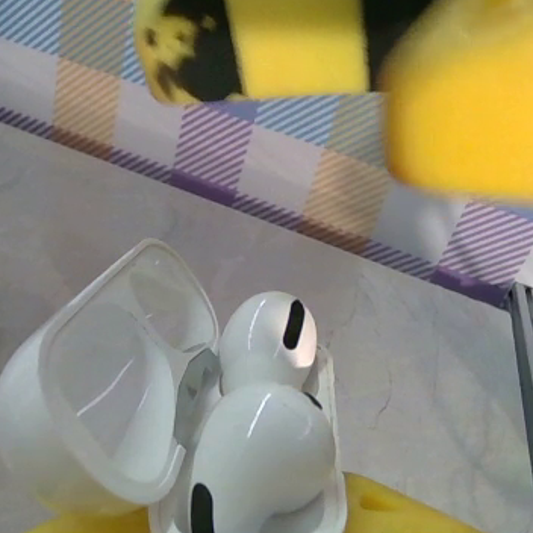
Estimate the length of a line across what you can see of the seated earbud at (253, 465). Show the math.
True span ≈ 1.4 cm
Edges: (194, 457), (329, 476)
Span in the image = √((329 - 194)² + (476 - 457)²) = 136 px
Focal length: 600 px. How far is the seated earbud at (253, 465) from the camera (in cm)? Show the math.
Distance = focal length × true span / span in the image = 600 × 1.4 / 136 = 6.2 cm
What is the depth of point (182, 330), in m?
0.090
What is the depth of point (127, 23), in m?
0.693
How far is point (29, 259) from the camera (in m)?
0.501
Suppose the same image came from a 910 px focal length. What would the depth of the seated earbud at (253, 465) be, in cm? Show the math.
Distance = focal length × true span / span in the image = 910 × 1.4 / 136 = 9.4 cm
